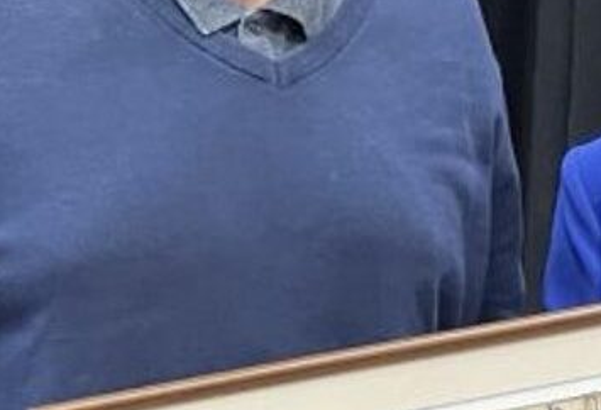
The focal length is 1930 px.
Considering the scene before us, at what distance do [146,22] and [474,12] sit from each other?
0.30 meters

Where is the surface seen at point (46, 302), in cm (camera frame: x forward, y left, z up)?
(125, 16, -6)

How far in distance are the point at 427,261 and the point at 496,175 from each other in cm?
15

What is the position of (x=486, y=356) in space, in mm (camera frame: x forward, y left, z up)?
(1270, -122, -100)

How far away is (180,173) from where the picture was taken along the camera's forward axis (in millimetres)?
1264

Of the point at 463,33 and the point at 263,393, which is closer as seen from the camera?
the point at 263,393

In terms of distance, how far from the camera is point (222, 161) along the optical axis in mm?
1277

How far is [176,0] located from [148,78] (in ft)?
0.20

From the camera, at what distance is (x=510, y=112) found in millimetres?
2124

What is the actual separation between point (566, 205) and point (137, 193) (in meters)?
0.47

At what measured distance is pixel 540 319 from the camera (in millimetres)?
1280

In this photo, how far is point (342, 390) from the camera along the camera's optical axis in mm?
1236

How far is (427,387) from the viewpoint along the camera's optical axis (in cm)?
126

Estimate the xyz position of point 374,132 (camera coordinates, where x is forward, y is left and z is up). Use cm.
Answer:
(135, -5, 5)

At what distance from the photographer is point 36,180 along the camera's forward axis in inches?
49.0

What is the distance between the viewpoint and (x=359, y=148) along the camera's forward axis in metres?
1.34

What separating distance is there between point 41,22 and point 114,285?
179 mm

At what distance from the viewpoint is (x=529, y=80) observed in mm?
2100

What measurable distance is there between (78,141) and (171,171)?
0.06m
